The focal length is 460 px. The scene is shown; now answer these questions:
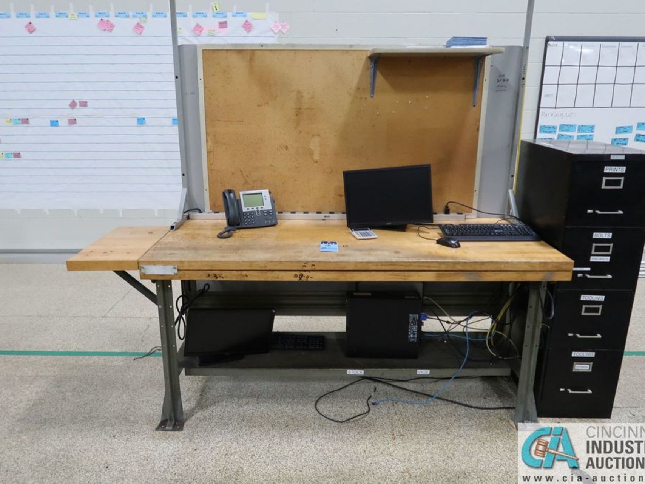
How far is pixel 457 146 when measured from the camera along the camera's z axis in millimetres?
2241

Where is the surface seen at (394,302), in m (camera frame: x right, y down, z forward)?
(0.33, 0.27, 2.09)

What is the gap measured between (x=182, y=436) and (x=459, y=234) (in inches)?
57.5

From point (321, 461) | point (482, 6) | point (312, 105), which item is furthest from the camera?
point (482, 6)

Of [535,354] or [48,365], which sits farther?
[48,365]

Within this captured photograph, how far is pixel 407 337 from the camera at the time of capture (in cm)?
212

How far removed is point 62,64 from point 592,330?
3.93 metres

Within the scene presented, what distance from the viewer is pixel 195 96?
218 cm

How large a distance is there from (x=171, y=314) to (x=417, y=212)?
1.17 metres

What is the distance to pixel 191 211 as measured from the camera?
2.29 metres

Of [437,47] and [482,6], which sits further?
[482,6]

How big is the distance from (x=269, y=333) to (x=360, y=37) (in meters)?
2.37

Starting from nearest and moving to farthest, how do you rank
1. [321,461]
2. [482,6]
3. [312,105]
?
[321,461] → [312,105] → [482,6]

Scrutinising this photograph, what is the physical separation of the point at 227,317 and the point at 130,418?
0.61m

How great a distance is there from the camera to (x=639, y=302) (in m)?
3.27

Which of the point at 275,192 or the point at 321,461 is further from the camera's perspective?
the point at 275,192

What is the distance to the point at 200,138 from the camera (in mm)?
2232

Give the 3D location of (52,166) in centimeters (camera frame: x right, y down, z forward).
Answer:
(-221, -62, 377)

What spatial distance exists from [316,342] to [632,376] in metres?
1.64

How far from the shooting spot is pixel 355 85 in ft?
7.09

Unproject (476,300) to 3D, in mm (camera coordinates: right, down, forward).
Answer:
(799, 306, 2408)

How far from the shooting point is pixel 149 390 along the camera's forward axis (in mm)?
2267

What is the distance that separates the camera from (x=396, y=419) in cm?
207
